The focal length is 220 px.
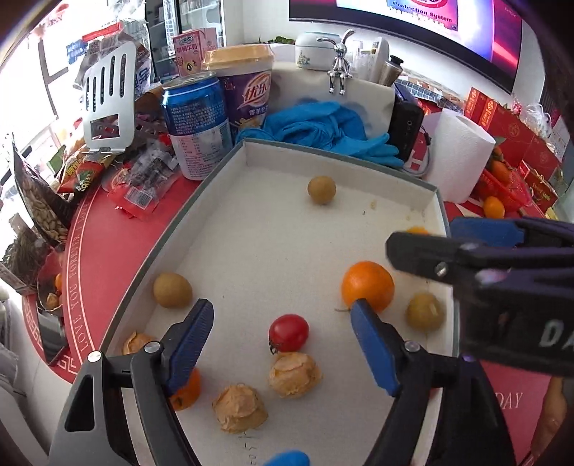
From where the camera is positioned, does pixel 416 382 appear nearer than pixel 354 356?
Yes

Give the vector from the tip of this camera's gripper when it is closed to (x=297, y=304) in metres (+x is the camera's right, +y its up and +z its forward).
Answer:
(0.011, -0.006, 0.014)

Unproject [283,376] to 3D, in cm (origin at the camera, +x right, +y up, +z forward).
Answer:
(0.1, -6.8, 9.8)

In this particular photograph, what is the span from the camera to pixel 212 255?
166mm

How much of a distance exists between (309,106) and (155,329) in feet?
0.856

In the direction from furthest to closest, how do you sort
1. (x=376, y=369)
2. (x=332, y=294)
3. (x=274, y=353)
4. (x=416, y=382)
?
(x=332, y=294) → (x=274, y=353) → (x=376, y=369) → (x=416, y=382)

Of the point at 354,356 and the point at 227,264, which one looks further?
the point at 227,264

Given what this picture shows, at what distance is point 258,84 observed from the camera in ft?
0.609

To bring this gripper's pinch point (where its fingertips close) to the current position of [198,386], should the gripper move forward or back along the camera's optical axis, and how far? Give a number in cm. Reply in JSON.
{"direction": "back", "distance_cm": 2.7}

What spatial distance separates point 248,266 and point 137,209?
0.462 ft

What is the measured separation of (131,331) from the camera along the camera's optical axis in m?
0.113

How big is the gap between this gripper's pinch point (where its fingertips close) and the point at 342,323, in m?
0.045

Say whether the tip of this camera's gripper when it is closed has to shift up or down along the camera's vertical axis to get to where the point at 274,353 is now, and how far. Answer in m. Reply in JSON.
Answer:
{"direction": "down", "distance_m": 0.028}

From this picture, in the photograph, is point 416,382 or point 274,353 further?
point 274,353

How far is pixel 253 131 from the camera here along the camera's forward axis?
0.748 feet

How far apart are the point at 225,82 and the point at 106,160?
21.5 cm

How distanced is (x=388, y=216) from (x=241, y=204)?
0.139 metres

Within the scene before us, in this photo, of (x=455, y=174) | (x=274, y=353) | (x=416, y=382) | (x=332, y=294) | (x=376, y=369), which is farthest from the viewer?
(x=455, y=174)

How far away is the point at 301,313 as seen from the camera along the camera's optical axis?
5.55 inches

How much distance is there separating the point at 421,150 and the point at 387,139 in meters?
0.133

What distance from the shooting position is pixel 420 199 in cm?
18.5

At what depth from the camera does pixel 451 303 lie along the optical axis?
0.114 metres

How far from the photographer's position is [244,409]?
0.088 metres

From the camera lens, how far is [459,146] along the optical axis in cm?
16.3

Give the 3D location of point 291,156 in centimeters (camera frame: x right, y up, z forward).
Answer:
(0.9, 8.6, 20.4)

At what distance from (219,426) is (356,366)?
94 mm

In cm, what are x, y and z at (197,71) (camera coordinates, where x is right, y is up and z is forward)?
(-10.2, 20.9, 19.1)
